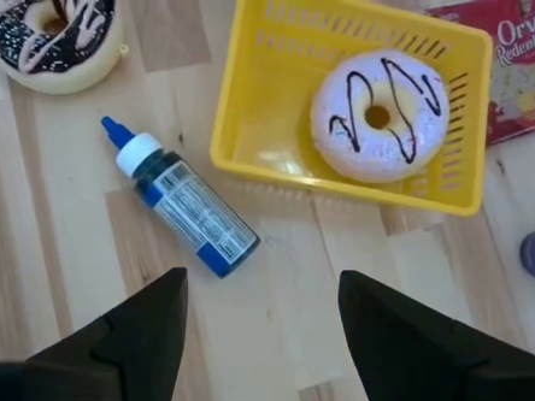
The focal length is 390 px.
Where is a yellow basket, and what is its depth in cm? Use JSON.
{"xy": [266, 115], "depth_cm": 26.9}
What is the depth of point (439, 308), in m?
0.268
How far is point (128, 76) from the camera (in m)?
0.262
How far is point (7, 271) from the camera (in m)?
0.239
